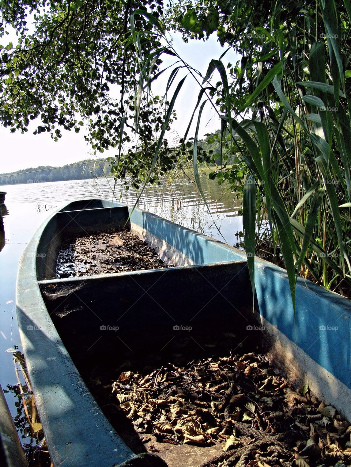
true width of the green leaf at (250, 225):
0.03 m
the green leaf at (250, 225) z distance from camera:
1.20 m
